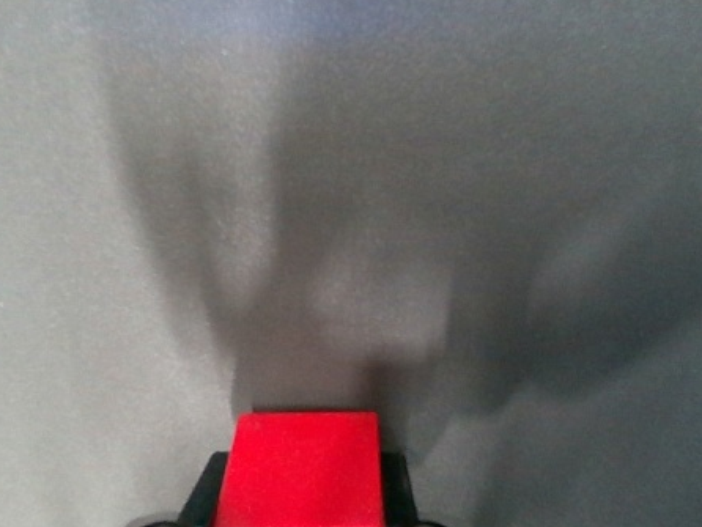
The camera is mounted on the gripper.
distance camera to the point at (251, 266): 5.4in
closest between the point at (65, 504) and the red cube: The red cube
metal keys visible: No
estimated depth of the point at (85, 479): 6.6in
